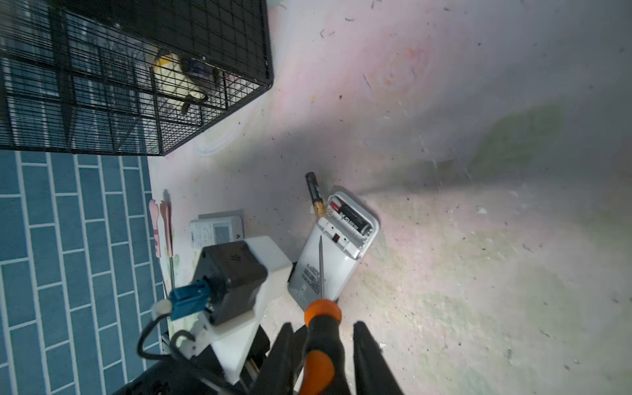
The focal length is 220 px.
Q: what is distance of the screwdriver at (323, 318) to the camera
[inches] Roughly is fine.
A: 4 in
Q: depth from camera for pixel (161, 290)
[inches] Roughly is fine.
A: 26 in
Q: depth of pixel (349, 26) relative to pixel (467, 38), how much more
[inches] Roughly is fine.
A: 2 in
